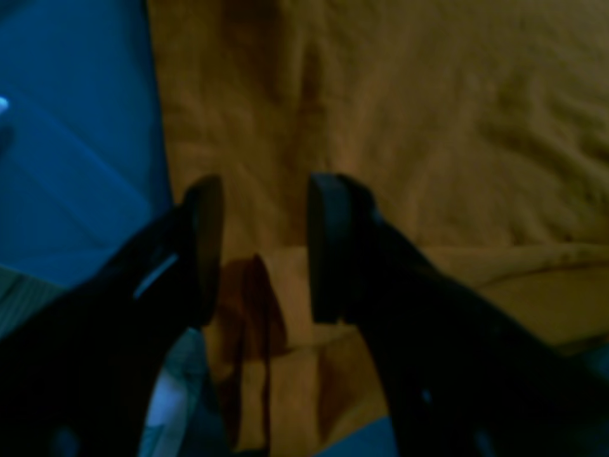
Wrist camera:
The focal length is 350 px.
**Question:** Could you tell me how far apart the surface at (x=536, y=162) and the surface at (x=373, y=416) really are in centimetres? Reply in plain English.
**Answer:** The distance separating the surface at (x=536, y=162) and the surface at (x=373, y=416) is roughly 16.8 cm.

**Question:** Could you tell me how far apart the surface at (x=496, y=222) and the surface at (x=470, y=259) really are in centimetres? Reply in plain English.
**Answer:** The distance separating the surface at (x=496, y=222) and the surface at (x=470, y=259) is roughly 3.1 cm.

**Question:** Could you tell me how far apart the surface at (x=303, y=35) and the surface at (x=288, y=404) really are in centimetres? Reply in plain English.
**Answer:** The distance separating the surface at (x=303, y=35) and the surface at (x=288, y=404) is roughly 18.2 cm.

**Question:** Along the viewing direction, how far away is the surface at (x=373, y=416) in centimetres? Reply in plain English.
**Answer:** The distance between the lens and the surface at (x=373, y=416) is 16.8 cm.

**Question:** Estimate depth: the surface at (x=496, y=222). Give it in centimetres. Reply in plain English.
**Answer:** In this image, the depth of the surface at (x=496, y=222) is roughly 20.0 cm.

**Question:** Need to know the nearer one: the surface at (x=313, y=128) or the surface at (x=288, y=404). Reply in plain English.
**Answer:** Looking at the surface at (x=313, y=128) and the surface at (x=288, y=404), what sits nearer the lens is the surface at (x=288, y=404).

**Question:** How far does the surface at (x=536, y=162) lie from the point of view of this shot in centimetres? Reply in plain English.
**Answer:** The picture puts the surface at (x=536, y=162) at a depth of 21.0 cm.

